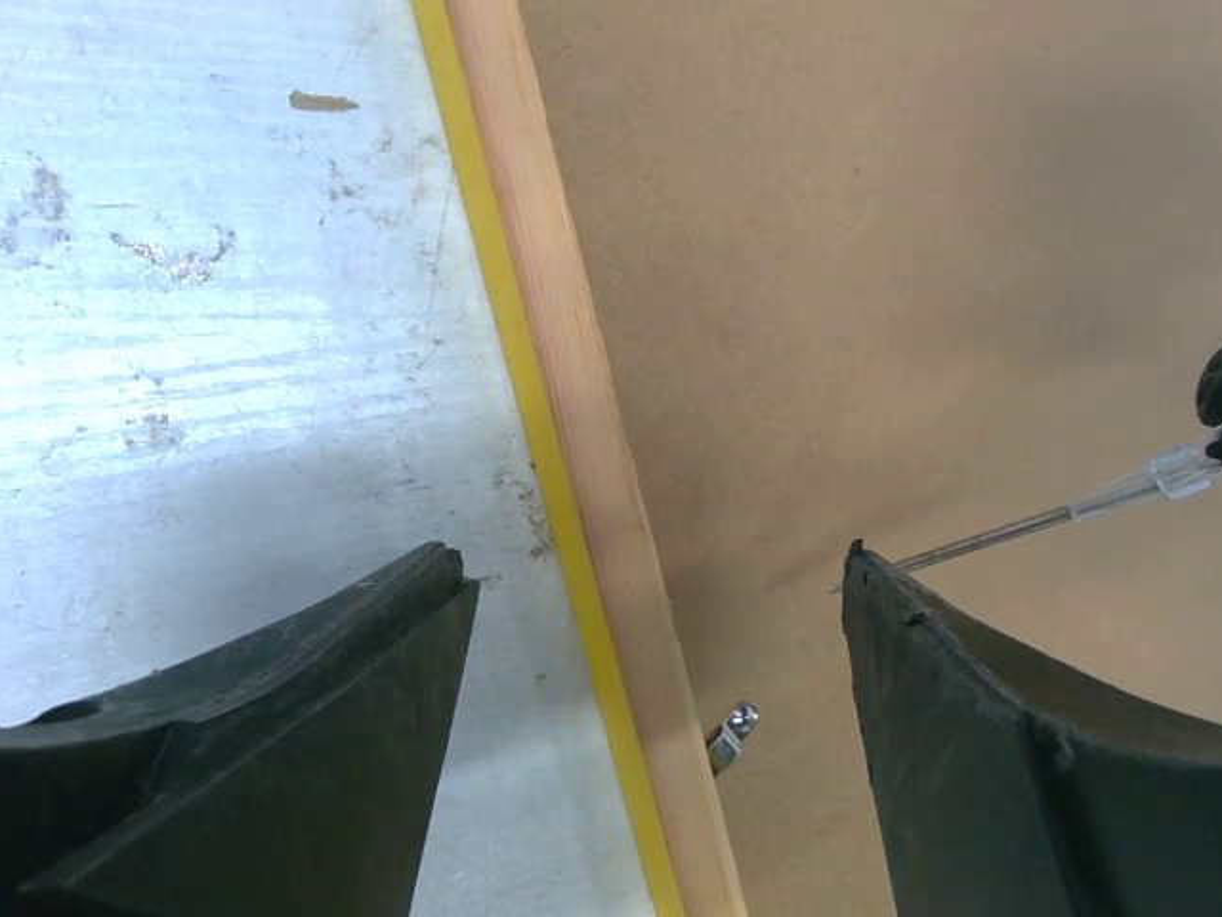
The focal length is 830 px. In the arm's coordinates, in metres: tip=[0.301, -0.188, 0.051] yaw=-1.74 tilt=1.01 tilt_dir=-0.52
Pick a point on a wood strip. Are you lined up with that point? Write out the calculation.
Wood strip: at (646, 619)
Spot straight below the gripper: (570, 548)
Error right in the image ≈ 0.019 m
Error up in the image ≈ -0.017 m
Image right, in the arm's axes = (cos(yaw), sin(yaw)) = (cos(-1.74), sin(-1.74)) = (-0.168, -0.986)
Image up, in the arm's axes = (-sin(yaw), cos(yaw)) = (0.986, -0.168)
Move = error right × image right + error up × image up = 0.019 × (-0.168, -0.986) + (-0.017) × (0.986, -0.168) = (-0.020, -0.016) m
New position = tip + move = (0.301, -0.188) + (-0.020, -0.016) = (0.281, -0.204) m
Distance to move = √((-0.020)² + (-0.016)²) = 0.026 m
Lined up (within 0.02 m)? 0.026 ≥ 0.02, so no
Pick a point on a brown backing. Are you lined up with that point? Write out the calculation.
Brown backing: at (938, 211)
Spot straight below the gripper: (570, 548)
Error right in the image ≈ 0.110 m
Error up in the image ≈ 0.095 m
Image right, in the arm's axes = (cos(yaw), sin(yaw)) = (cos(-1.74), sin(-1.74)) = (-0.168, -0.986)
Image up, in the arm's axes = (-sin(yaw), cos(yaw)) = (0.986, -0.168)
Move = error right × image right + error up × image up = 0.110 × (-0.168, -0.986) + 0.095 × (0.986, -0.168) = (0.075, -0.124) m
New position = tip + move = (0.301, -0.188) + (0.075, -0.124) = (0.376, -0.312) m
Distance to move = √(0.075² + (-0.124)²) = 0.145 m
Lined up (within 0.02 m)? 0.145 ≥ 0.02, so no
